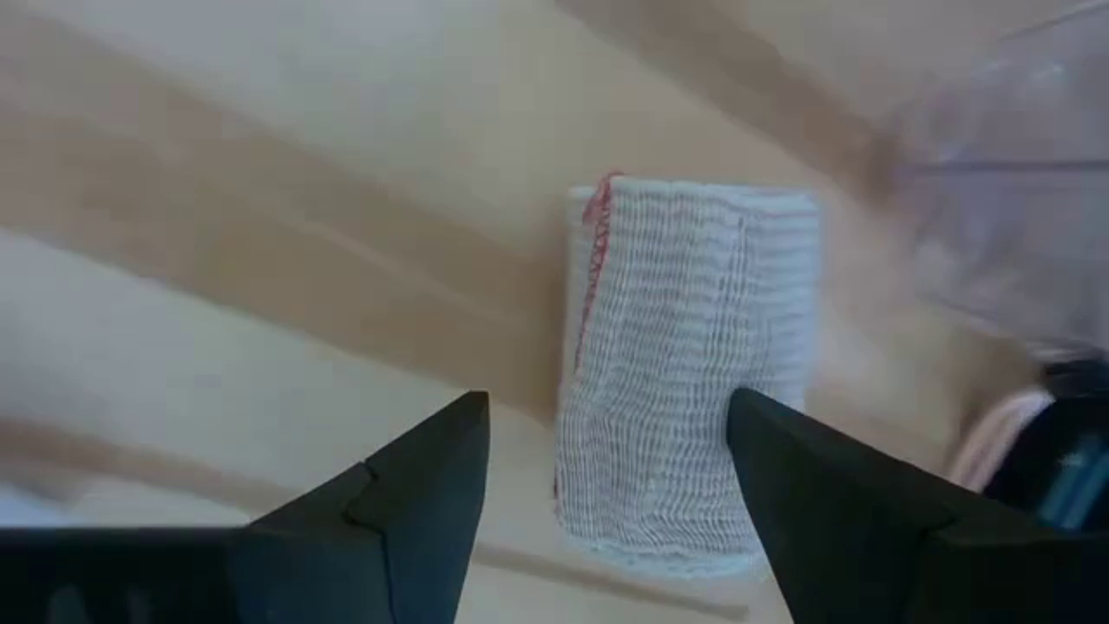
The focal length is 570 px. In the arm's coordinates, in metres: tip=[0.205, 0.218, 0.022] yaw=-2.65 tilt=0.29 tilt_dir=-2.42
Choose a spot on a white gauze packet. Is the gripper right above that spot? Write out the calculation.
White gauze packet: at (683, 375)
Spot straight below the gripper: (608, 406)
Error right in the picture ≈ 0.013 m
Error up in the picture ≈ 0.007 m
Picture right, in the arm's axes = (cos(yaw), sin(yaw)) = (cos(-2.65), sin(-2.65)) = (-0.882, -0.472)
Picture up, in the arm's axes = (-sin(yaw), cos(yaw)) = (0.472, -0.882)
Move = error right · picture right + error up · picture up = 0.013 · (-0.882, -0.472) + 0.007 · (0.472, -0.882) = (-0.008, -0.012) m
Goal = tip + move = (0.205, 0.218) + (-0.008, -0.012) = (0.197, 0.206) m
Length of the move = √((-0.008)² + (-0.012)²) = 0.014 m
Lined up (within 0.02 m)? 0.014 < 0.02, so yes
